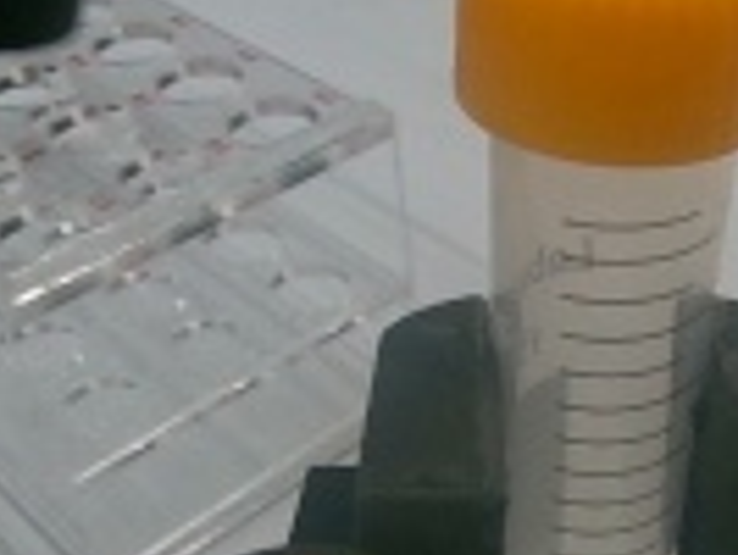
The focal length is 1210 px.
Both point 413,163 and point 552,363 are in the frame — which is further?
point 413,163

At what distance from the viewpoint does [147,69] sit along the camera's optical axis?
25.3 centimetres

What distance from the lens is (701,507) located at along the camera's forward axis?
0.273 ft

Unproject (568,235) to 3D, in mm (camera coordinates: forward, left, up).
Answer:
(72, -12, 2)

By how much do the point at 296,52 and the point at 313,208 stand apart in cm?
9.4

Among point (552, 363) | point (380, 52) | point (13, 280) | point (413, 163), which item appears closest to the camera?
point (552, 363)

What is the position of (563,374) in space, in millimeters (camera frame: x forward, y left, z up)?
(78, -13, -6)

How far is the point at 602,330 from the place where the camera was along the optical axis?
75 mm

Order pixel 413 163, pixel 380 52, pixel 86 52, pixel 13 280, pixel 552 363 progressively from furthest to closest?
1. pixel 380 52
2. pixel 413 163
3. pixel 86 52
4. pixel 13 280
5. pixel 552 363

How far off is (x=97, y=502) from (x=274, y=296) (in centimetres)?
6.6

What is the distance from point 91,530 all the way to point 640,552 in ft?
0.584

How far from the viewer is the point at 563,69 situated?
0.066m

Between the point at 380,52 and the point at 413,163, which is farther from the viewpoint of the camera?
the point at 380,52

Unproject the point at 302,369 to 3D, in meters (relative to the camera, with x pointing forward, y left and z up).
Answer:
(0.277, 0.014, -0.021)

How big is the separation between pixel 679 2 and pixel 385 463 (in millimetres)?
31

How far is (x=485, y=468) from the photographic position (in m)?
0.072

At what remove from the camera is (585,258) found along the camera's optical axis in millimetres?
73

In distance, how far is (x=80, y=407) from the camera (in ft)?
0.899

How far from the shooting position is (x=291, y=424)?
0.862 feet

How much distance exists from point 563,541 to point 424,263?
8.79 inches

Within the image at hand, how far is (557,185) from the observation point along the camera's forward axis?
0.071 meters
